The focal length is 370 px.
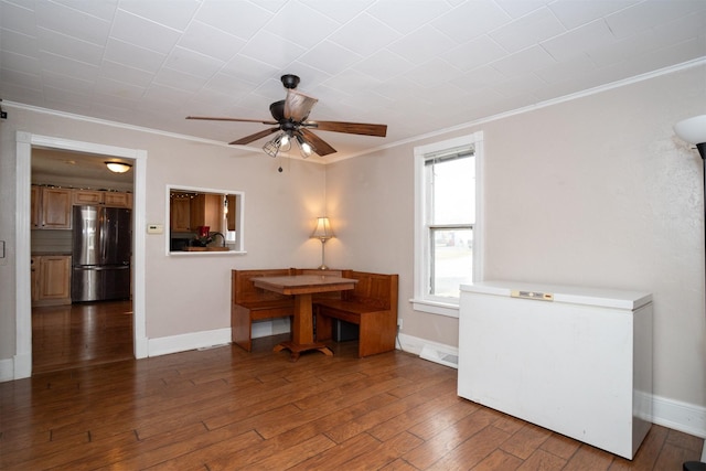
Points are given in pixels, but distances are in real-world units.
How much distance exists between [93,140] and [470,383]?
4.12 m

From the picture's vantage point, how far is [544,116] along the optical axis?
10.3 feet

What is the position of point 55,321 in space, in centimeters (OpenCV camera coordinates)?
(-454, 131, 564)

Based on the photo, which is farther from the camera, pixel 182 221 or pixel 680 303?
pixel 182 221

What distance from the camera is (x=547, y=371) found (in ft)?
8.02

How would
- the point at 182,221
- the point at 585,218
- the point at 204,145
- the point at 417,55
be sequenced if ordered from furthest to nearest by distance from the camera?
the point at 182,221
the point at 204,145
the point at 585,218
the point at 417,55

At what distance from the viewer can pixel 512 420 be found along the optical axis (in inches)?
101

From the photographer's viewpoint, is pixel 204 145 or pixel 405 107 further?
pixel 204 145

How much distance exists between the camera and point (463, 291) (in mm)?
2938

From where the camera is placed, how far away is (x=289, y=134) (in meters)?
2.66

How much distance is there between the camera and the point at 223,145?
4449 millimetres

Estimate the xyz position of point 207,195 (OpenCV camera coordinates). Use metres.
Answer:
(-2.76, -0.75, 7.02)

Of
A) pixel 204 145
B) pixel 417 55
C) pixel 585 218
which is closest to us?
pixel 417 55

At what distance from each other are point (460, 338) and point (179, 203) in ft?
21.7

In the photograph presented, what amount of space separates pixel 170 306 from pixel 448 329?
119 inches

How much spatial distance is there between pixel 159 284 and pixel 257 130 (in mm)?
1979

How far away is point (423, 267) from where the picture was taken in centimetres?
409

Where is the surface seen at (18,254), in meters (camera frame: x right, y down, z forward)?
(-2.98, 0.17, 3.29)

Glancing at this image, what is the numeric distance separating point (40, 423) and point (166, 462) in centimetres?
116

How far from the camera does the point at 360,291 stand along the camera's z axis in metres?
4.61

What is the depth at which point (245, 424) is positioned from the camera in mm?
2477

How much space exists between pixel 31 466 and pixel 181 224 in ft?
19.8

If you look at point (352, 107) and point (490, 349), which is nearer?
point (490, 349)
